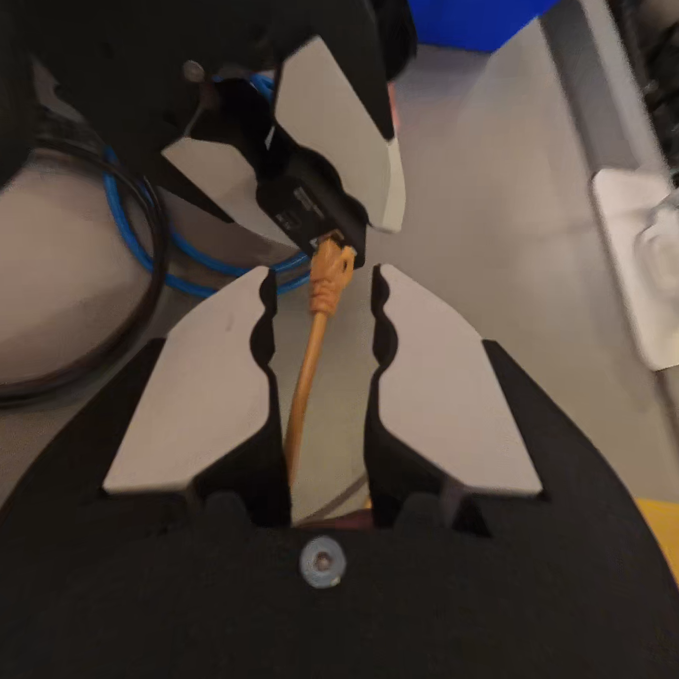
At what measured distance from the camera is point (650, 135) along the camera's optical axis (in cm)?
50.4

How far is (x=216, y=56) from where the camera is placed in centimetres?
9.5

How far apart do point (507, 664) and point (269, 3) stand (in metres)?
0.131

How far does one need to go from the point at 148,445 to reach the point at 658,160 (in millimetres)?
684

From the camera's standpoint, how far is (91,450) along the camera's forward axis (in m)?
0.067

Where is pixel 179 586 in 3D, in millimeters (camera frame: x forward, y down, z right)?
(50, 30, -20)

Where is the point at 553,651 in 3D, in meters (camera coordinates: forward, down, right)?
(0.047, 0.034, 0.023)

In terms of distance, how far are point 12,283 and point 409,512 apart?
217mm

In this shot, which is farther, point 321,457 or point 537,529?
point 321,457

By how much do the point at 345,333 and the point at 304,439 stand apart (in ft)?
0.238

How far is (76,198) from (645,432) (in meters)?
0.512

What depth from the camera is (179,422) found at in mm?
73

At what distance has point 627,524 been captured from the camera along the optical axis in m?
0.062

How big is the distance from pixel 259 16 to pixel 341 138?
4.2cm

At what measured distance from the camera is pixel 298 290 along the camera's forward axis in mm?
249

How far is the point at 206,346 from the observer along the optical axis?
0.294ft

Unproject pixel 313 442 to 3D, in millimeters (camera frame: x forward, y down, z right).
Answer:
(241, 61, -17)

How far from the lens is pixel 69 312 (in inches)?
7.47

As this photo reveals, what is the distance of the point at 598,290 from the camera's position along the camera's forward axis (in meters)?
0.396
